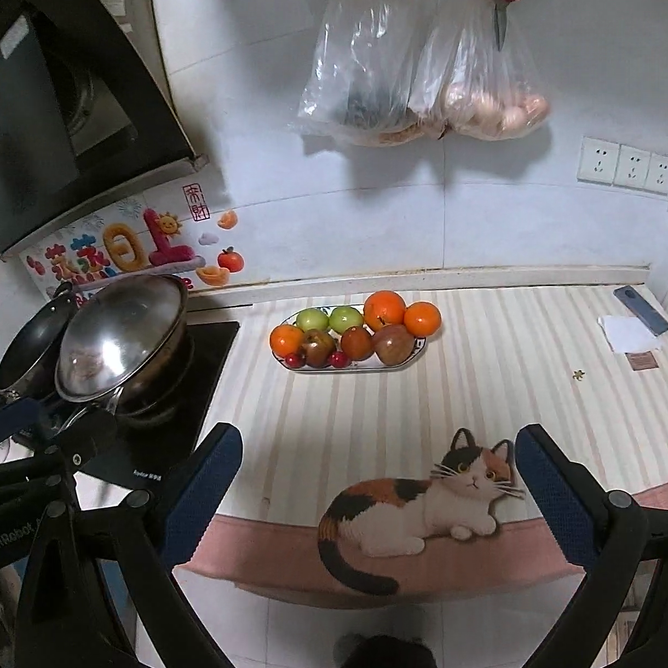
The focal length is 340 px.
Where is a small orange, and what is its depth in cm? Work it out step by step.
Pixel: (420, 317)
Opposite edges: (403, 319), (441, 319)
Size in the image = 441 − 403 = 38 px
Actual size ≈ 6.1 cm
Distance from the camera = focal length × actual size / size in the image = 340 × 6.1 / 38 = 54.6 cm
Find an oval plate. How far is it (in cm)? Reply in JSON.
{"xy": [372, 364], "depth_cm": 56.1}
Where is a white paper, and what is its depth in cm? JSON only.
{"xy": [627, 335], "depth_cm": 55.2}
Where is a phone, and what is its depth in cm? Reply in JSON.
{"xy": [627, 295], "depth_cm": 62.8}
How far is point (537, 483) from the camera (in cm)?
9.3
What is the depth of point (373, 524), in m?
0.383
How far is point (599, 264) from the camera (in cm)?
65.4
